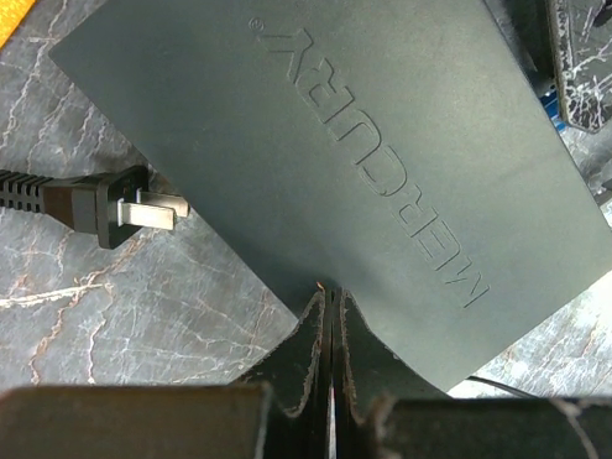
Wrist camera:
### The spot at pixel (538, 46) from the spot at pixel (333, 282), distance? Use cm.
10.6 centimetres.

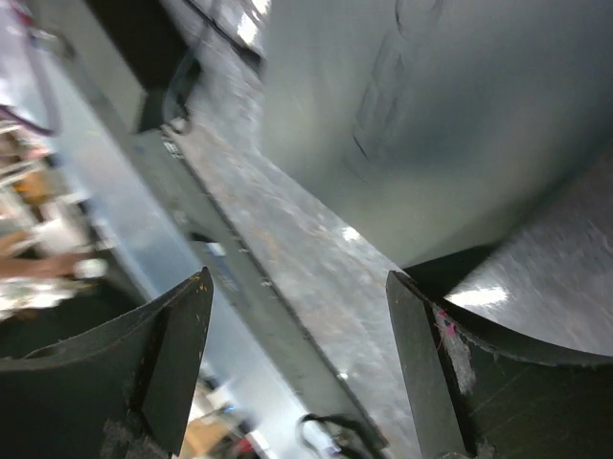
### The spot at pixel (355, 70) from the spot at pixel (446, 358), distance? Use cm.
8.1 centimetres.

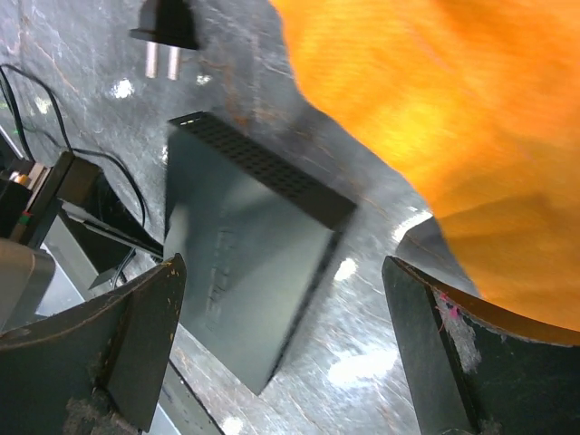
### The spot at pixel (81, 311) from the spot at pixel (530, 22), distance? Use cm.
12.3 centimetres.

